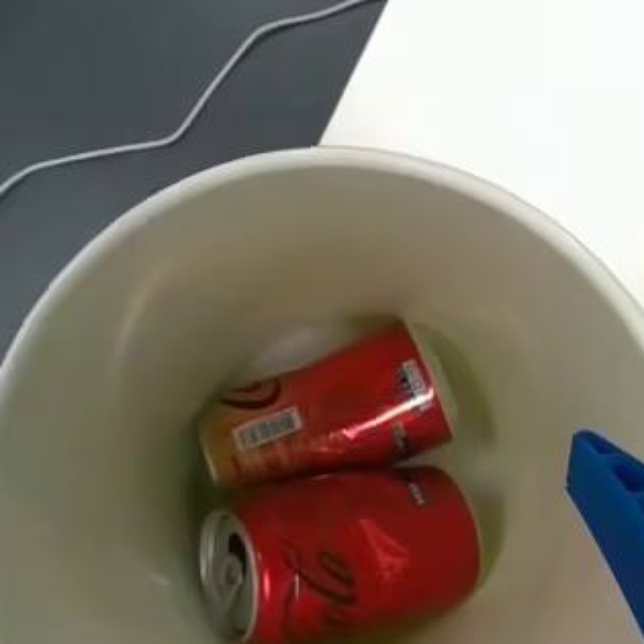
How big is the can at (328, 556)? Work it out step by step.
Actual size ~ 11.9 cm
Edge pixels: (201, 582), (475, 527)
Size in the image = sqrt((475 - 201)**2 + (582 - 527)**2) = 279 px
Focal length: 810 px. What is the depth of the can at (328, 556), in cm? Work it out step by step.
Distance from the camera = focal length * actual size / size in the image = 810 * 11.9 / 279 = 34.5 cm
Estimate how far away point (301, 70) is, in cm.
136.1
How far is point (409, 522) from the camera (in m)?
0.33
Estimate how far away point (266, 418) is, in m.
0.38
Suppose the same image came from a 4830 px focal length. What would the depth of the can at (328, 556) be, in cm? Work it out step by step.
Distance from the camera = focal length * actual size / size in the image = 4830 * 11.9 / 279 = 206.0 cm
